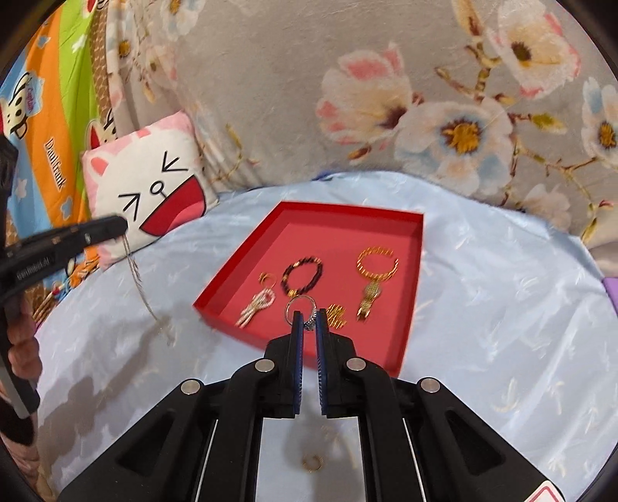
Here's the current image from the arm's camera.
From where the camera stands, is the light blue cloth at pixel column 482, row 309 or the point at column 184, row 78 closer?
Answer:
light blue cloth at pixel column 482, row 309
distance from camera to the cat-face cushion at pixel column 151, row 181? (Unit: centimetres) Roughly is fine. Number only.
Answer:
45
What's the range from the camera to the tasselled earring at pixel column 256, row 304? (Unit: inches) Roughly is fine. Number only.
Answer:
12
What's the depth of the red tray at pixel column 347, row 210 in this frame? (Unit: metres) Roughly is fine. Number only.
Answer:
0.37
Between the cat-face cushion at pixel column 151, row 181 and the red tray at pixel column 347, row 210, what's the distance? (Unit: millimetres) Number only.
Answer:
458
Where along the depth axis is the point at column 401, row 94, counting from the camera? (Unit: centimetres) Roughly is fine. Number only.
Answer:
29
